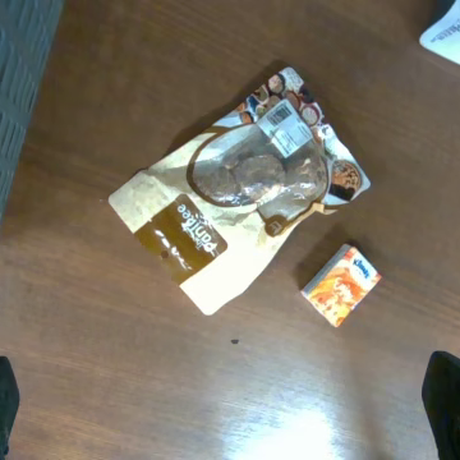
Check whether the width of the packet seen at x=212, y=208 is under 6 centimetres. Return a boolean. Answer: false
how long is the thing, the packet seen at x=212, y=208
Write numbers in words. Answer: twenty-two centimetres
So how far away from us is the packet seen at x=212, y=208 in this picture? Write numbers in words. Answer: forty-one centimetres
